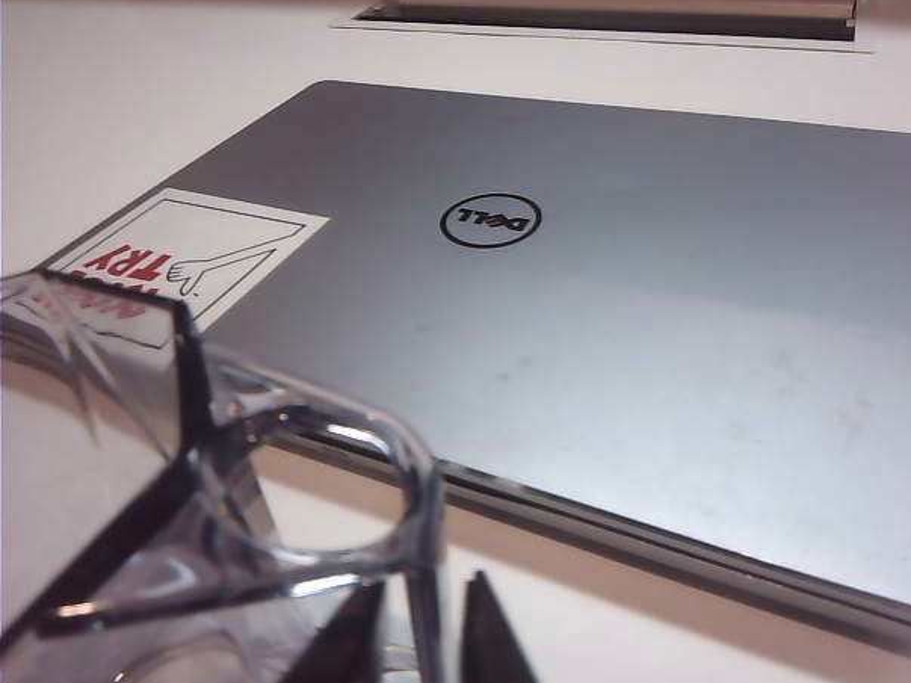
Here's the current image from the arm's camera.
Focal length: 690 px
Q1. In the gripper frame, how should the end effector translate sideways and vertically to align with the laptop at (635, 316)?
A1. Right by 52 mm, then down by 29 mm.

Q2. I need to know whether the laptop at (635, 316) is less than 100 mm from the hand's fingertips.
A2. No.

